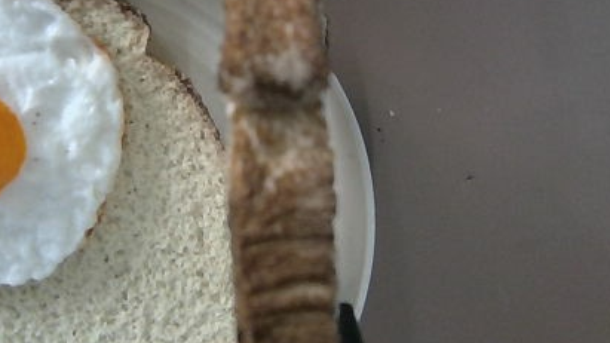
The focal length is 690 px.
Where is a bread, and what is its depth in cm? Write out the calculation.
Location: (273, 66)
Edge pixels: (229, 169), (331, 164)
Apparent span = sqrt((331 - 229)^2 + (169 - 164)^2) = 102 px
True span ≈ 1.5 cm
Depth = focal length * true span / apparent span = 690 * 1.5 / 102 = 10.1 cm
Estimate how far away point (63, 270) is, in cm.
20.7
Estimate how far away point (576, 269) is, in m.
0.27
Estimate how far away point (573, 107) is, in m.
0.26
